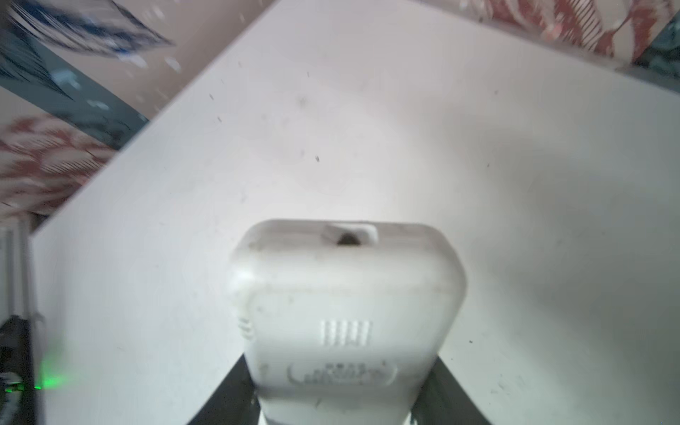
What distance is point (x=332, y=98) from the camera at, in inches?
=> around 13.1 in
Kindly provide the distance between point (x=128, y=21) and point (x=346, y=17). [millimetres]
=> around 363 mm
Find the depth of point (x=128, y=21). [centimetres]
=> around 39.6 cm
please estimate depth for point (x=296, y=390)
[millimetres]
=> around 66 mm
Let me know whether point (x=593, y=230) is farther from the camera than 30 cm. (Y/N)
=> N
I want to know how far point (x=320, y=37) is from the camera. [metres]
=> around 0.386 m
